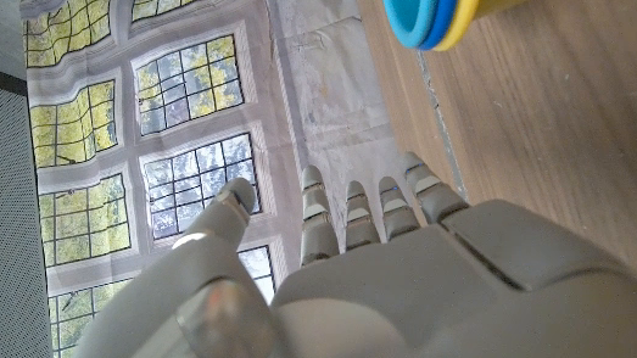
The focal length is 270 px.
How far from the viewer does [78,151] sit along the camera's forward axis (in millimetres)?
710

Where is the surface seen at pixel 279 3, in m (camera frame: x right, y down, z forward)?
(-0.088, -0.368, 0.619)

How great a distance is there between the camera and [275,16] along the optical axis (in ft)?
2.026

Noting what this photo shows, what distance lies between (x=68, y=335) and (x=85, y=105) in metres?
0.509

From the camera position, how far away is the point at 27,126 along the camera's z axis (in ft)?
3.959

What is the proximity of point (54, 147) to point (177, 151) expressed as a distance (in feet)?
1.192

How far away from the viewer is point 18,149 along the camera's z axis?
1.159 m

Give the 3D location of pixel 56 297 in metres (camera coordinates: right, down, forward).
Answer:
(-0.600, 0.250, 0.625)

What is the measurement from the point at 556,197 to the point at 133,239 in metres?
0.740

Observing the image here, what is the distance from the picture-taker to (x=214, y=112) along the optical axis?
61.4cm

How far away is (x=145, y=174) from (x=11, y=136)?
1045 millimetres

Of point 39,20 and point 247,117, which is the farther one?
point 39,20

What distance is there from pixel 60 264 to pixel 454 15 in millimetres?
884

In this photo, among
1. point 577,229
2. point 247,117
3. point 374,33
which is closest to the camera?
point 577,229

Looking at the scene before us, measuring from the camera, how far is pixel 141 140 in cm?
64.6

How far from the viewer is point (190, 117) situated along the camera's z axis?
626 mm

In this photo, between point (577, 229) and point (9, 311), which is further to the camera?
point (9, 311)

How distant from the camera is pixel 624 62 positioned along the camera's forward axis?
3.67 inches

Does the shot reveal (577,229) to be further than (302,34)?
No

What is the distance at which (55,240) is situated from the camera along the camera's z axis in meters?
0.650

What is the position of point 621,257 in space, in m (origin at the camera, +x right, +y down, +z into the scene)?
(0.128, 0.030, 0.113)

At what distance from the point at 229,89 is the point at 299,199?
0.282m

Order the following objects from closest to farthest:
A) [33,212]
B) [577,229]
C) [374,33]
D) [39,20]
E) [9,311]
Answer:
[577,229]
[374,33]
[39,20]
[9,311]
[33,212]
